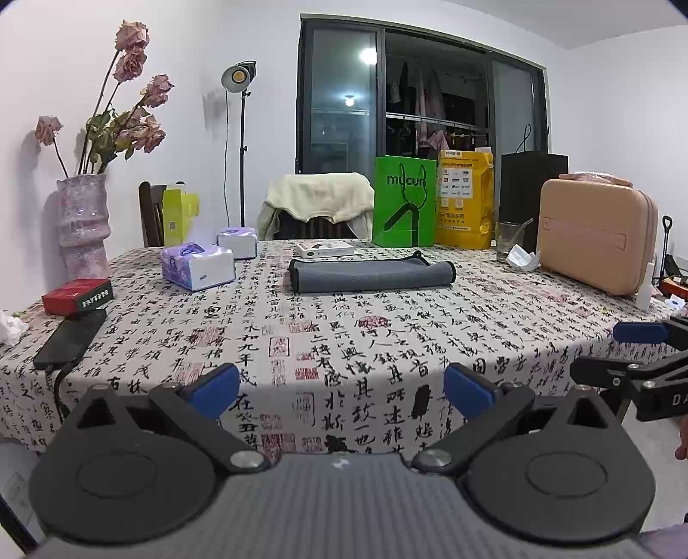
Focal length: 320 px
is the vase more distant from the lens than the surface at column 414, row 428 Yes.
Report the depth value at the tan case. 20.4 inches.
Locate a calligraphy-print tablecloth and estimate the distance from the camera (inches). column 344, row 344, 13.9 inches
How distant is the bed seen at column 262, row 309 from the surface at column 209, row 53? No bed in view, so I can't say.
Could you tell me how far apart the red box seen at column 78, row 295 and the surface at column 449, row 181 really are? 38.1 inches.
